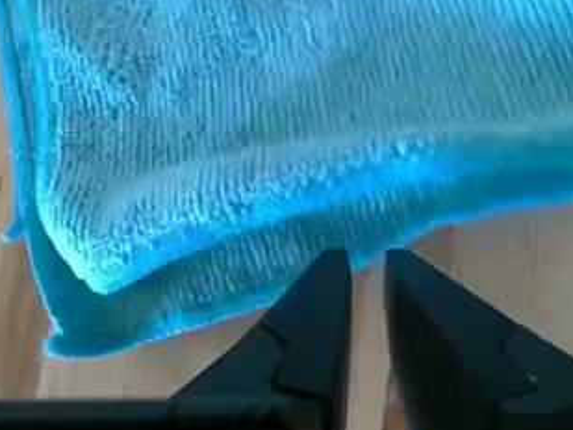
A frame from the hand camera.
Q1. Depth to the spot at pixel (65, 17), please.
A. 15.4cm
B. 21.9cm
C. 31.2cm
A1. A

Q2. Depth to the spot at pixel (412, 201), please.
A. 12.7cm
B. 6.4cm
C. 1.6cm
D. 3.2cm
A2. A

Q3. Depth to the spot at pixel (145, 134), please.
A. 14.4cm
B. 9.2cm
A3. A

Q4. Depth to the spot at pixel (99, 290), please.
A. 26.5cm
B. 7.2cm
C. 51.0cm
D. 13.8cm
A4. D

